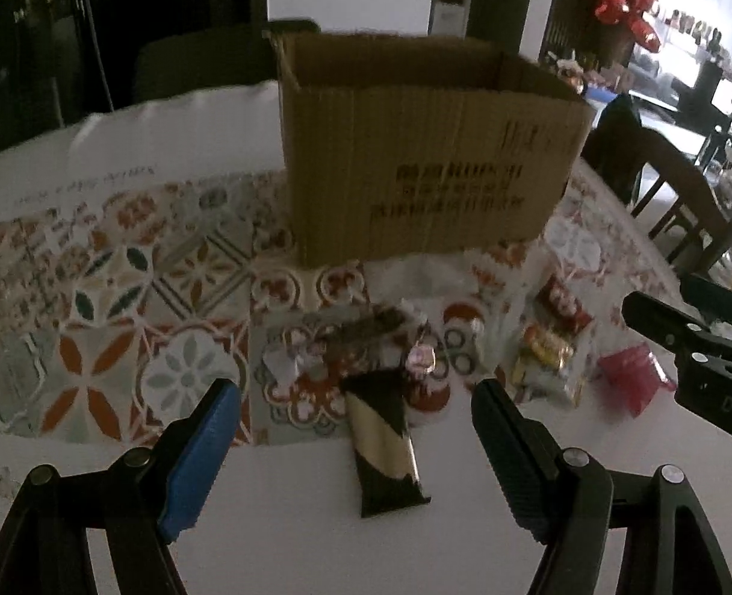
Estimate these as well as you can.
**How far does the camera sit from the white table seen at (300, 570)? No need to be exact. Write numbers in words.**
Sixteen centimetres

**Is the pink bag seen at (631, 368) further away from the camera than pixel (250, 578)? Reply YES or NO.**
YES

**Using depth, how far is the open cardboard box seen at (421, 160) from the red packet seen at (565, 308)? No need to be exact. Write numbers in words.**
Sixteen centimetres

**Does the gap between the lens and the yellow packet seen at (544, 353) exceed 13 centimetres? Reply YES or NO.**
YES

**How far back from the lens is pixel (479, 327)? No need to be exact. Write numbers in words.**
Twenty-six centimetres

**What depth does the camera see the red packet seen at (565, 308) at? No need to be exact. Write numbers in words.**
Twenty-seven centimetres

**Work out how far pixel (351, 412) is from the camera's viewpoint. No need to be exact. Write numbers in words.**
Twenty-two centimetres

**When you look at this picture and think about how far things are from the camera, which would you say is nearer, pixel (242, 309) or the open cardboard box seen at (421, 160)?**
The open cardboard box seen at (421, 160)

